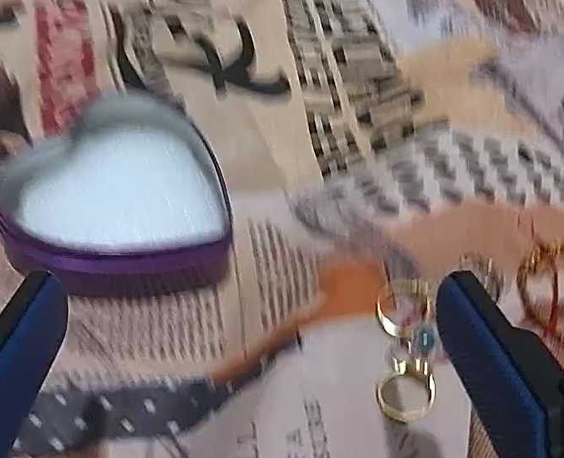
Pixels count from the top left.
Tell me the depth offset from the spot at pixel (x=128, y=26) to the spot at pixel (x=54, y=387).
about -13.0 centimeters
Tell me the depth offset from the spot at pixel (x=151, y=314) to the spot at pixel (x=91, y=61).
about 7.6 centimeters
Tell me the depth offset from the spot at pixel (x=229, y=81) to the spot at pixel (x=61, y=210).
about -8.2 centimeters
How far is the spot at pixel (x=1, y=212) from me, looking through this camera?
about 17.8 centimeters
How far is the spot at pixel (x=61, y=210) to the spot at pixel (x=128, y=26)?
about 15.7 centimeters
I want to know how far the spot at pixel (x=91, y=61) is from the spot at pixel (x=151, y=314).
about 16.4 centimeters
